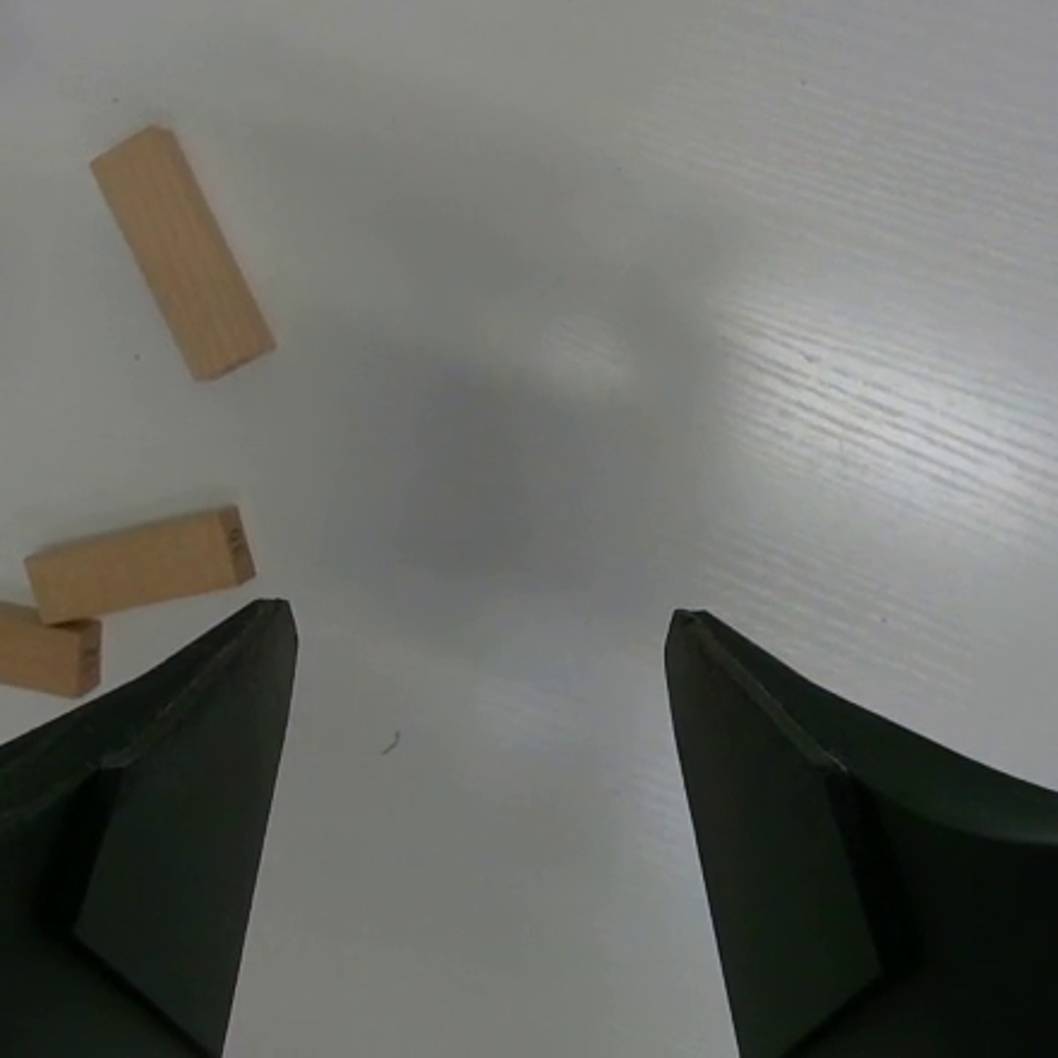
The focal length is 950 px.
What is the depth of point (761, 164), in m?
0.266
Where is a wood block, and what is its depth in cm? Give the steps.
Position in the image: (149, 188)
Edge pixels: (127, 140), (236, 365)
Span in pixels = √((236 - 127)² + (365 - 140)²) = 250 px
True span ≈ 7.5 cm
Distance = focal length × true span / span in pixels = 950 × 7.5 / 250 = 28.5 cm
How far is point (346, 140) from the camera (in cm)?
28.5
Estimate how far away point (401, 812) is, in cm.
32.3
